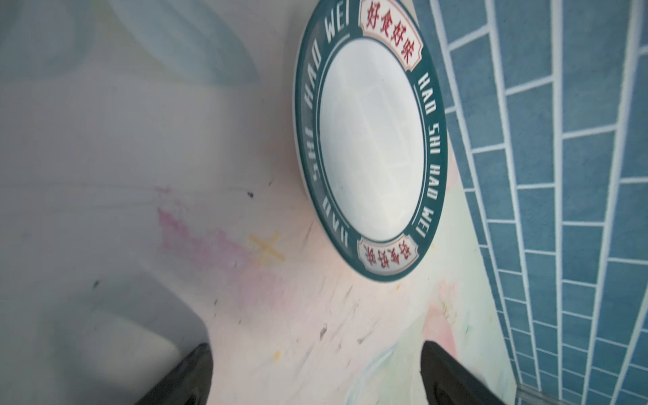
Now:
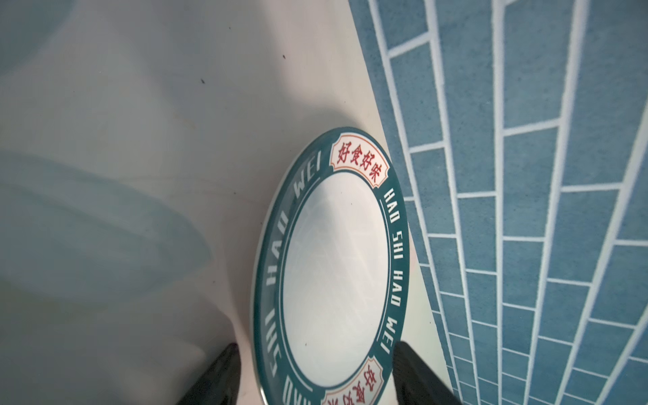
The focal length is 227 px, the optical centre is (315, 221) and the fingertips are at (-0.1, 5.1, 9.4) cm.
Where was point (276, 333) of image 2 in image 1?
[314, 153]
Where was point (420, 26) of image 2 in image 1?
out of view
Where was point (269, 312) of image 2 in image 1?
[308, 128]
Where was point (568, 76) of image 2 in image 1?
out of view
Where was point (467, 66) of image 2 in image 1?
out of view
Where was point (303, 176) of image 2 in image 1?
[333, 18]
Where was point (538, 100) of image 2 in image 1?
out of view
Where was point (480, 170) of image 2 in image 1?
[532, 51]
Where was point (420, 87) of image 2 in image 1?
out of view
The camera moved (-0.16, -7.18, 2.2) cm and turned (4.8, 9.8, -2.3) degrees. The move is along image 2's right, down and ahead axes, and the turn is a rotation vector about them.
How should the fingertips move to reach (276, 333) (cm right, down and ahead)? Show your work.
In image 1: (314, 153)
Lens distortion: small
With the camera's turn undone = (314, 153) rotated by (-4.8, -9.8, 2.3) degrees = (278, 172)
Disparity in y = 172 - 333 = -161 px
Pixels from centre = 172 - 221 = -49 px
Depth = (focal length * move down - pixels from centre * move ahead) / disparity = (227 * (-7.18) - (-49) * 2.2) / (-161) = (-1629.86 - (-107.8)) / (-161) = -1522.06 / (-161) = 9.5 cm
Right of the camera: about -1.6 cm
Down from the camera: about 4.3 cm
Offset = (right, down, depth) - fingertips = (-1.6, 4.3, 9.5) - (-0.1, 5.1, 9.4) = (-1.5, -0.8, 0.1) cm
Between the fingers? yes
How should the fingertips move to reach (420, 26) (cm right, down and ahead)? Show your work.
In image 1: out of view, so can't triangulate
Depth by eye: about 18.6 cm
Right of the camera: about 8.6 cm
Down from the camera: about -15.0 cm
Offset = (right, down, depth) - fingertips = (8.6, -15.0, 18.6) - (-0.1, 5.1, 9.4) = (8.7, -20.1, 9.2) cm
Between the fingers? no
